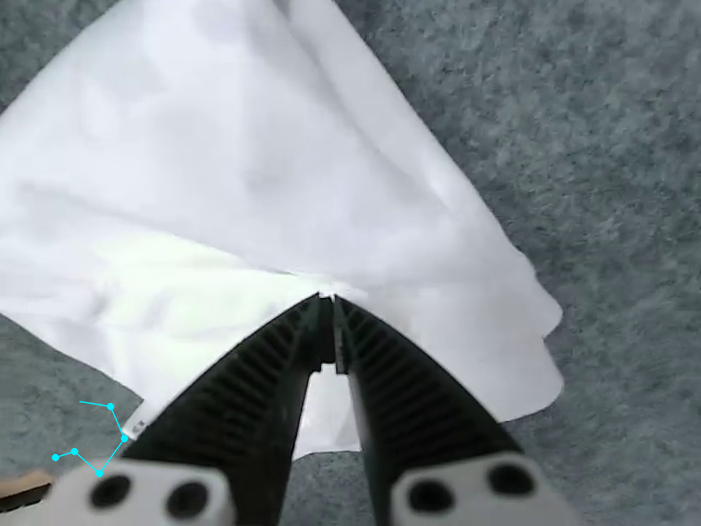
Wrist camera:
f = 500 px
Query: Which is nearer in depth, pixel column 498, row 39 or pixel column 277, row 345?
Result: Pixel column 277, row 345
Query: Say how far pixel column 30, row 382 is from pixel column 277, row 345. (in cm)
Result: Roughly 17.1 cm
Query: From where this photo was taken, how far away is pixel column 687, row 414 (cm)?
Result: Roughly 20.3 cm
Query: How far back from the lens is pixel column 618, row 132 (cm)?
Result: Roughly 15.2 cm
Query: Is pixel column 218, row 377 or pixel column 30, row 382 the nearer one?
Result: Pixel column 218, row 377
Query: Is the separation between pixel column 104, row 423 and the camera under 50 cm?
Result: Yes
